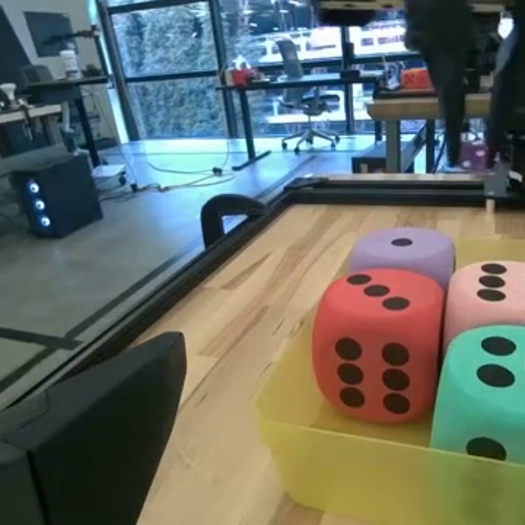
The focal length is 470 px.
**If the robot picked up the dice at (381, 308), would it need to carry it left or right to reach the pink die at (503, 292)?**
right

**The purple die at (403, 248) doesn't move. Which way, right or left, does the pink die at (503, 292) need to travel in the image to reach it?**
left

